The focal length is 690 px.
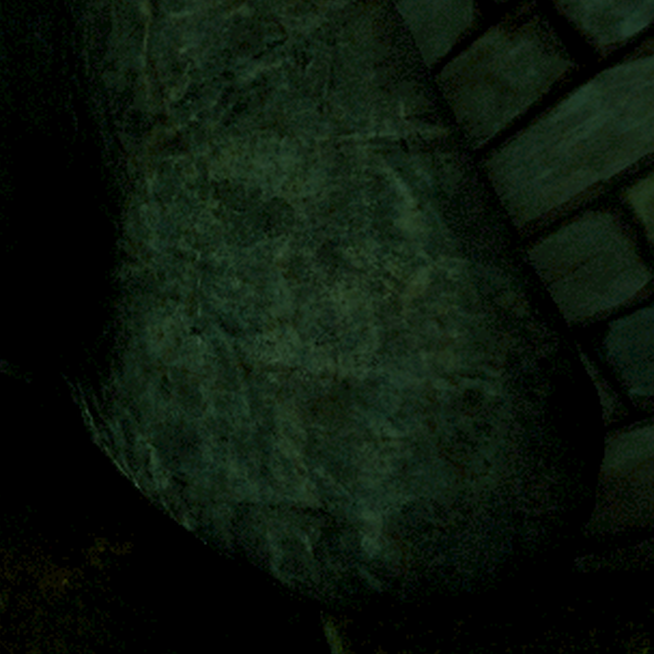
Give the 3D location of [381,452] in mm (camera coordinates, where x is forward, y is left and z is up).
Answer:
(3472, -241, -605)

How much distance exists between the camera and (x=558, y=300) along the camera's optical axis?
3202mm

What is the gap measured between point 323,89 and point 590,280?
1.48 meters

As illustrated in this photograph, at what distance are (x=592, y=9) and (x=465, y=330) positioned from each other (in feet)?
4.53

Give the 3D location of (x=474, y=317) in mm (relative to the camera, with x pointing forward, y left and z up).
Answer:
(3259, -634, 50)

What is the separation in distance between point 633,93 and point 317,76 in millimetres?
1342

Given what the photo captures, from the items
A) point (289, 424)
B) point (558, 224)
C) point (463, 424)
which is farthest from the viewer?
point (289, 424)

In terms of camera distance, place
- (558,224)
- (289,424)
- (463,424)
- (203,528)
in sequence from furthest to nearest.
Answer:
1. (203,528)
2. (289,424)
3. (463,424)
4. (558,224)

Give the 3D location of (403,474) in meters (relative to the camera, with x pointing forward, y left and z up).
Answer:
(3.45, -0.34, -0.70)

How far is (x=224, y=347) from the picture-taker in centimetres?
370

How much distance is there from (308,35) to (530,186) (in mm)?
1267

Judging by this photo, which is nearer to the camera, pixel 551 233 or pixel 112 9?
pixel 551 233

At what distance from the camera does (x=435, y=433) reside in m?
3.38

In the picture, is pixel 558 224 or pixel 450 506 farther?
pixel 450 506

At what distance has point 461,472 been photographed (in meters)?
3.38

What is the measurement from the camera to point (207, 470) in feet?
12.6

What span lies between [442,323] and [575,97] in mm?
1080

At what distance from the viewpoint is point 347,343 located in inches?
136

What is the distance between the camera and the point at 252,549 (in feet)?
12.7

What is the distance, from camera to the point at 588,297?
124 inches

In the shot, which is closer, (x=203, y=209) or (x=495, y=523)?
(x=495, y=523)

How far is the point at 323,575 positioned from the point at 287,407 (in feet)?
3.06

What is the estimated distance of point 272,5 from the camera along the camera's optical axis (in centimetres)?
337
